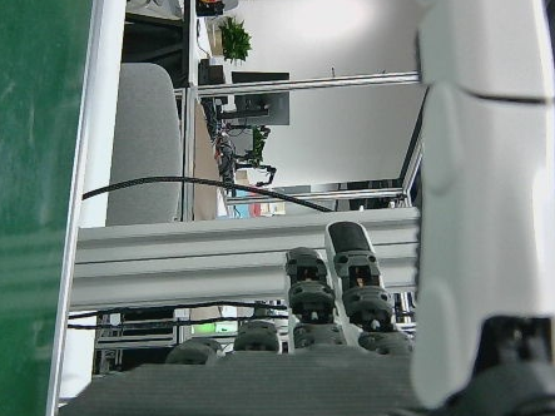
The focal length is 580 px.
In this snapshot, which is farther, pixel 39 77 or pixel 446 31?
pixel 39 77

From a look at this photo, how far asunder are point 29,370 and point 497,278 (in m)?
0.249

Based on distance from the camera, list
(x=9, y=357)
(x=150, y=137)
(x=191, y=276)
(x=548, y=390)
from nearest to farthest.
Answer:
(x=548, y=390) < (x=9, y=357) < (x=191, y=276) < (x=150, y=137)

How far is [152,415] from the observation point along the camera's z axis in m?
0.079

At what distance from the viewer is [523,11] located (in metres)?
0.069

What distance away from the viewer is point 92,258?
0.461 m

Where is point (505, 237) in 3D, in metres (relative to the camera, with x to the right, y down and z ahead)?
(0.025, 0.003, 0.064)

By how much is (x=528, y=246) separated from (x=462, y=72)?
2.1cm

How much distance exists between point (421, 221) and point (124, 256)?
415 mm

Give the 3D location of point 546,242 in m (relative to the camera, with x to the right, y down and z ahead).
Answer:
(0.029, 0.004, 0.064)

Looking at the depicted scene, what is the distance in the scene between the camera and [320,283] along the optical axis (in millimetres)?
235

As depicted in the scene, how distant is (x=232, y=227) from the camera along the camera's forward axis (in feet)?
1.528

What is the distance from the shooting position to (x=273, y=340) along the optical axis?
20.3cm

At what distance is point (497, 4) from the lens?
0.227ft

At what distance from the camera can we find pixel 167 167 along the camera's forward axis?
147.8 cm

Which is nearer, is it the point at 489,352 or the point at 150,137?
the point at 489,352

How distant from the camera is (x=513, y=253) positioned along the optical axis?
63 millimetres

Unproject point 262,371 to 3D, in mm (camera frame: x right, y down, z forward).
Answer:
(-2, 25, 89)

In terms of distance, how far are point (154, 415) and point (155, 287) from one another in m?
0.386

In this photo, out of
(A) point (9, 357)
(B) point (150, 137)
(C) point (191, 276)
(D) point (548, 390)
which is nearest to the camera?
(D) point (548, 390)

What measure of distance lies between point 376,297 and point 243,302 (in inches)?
10.52

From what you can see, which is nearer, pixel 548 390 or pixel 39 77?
pixel 548 390

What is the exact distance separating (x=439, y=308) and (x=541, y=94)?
0.027 metres
